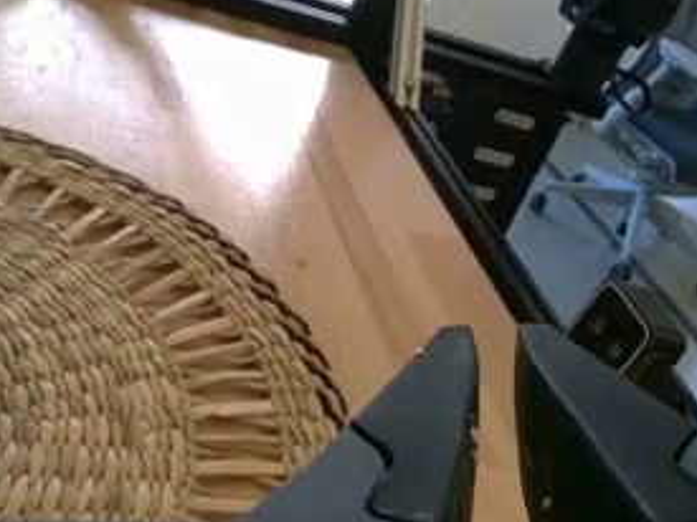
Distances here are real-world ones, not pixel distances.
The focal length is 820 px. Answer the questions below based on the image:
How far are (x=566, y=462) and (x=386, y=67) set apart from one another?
2.070 feet

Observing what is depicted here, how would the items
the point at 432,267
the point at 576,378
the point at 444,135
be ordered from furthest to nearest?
1. the point at 444,135
2. the point at 432,267
3. the point at 576,378

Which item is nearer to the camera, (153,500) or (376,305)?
(153,500)

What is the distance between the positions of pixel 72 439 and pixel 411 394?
0.22 m

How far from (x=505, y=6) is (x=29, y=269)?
2.69 m

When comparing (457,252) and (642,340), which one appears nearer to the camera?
(642,340)

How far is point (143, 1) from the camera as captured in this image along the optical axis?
62.1cm

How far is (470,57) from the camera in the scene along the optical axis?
761 millimetres

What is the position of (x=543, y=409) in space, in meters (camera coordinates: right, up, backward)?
(0.021, -0.016, -0.086)

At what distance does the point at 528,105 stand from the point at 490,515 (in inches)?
21.58

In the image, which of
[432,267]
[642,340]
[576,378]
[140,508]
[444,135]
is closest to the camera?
[576,378]

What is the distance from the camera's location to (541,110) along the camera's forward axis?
0.80 m

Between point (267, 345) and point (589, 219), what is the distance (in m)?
2.48

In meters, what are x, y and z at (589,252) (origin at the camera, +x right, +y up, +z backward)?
(0.735, 0.028, -2.465)

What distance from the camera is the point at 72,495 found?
25.7 centimetres

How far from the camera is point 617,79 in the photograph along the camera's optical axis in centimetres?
81.2

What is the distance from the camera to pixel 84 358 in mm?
305

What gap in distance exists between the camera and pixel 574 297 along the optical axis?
217.4 centimetres

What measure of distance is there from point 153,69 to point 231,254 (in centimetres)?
20.6

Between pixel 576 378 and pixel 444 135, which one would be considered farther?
pixel 444 135

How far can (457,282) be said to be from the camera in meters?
0.46

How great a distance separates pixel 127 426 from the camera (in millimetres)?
287

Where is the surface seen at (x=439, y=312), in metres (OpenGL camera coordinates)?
(0.047, -0.026, -0.422)
